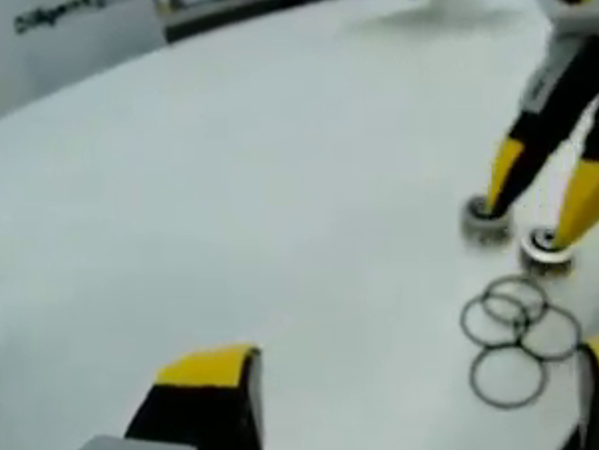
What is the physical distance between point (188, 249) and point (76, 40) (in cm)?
104.3

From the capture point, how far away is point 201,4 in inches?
82.54

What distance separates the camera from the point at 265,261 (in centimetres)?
33.1

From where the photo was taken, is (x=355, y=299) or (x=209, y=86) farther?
(x=209, y=86)

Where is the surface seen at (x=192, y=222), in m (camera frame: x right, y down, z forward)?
(-0.102, 0.000, 0.392)

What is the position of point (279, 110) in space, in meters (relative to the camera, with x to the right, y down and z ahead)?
(-0.030, -0.154, 0.566)

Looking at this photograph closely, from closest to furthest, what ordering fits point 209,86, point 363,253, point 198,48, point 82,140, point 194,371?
point 194,371 → point 363,253 → point 82,140 → point 209,86 → point 198,48

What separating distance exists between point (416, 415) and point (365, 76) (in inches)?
20.83

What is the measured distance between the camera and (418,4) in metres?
1.052

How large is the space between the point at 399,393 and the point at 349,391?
0.092ft

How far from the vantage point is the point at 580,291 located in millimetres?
237

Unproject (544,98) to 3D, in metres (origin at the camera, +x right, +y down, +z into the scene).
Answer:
(0.142, -0.072, 0.209)

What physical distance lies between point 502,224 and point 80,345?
0.334 metres

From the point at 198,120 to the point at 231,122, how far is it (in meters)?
0.061

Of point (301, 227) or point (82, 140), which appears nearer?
point (301, 227)

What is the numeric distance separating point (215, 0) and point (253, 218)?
2163 mm

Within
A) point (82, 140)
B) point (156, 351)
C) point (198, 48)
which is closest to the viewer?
point (156, 351)

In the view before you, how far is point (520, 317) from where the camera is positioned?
0.780 feet

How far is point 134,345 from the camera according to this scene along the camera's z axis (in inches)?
11.20

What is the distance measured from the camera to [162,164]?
0.497m

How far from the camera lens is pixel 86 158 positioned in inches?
22.18

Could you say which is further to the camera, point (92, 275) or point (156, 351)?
point (92, 275)

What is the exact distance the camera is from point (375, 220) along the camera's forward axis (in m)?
0.345
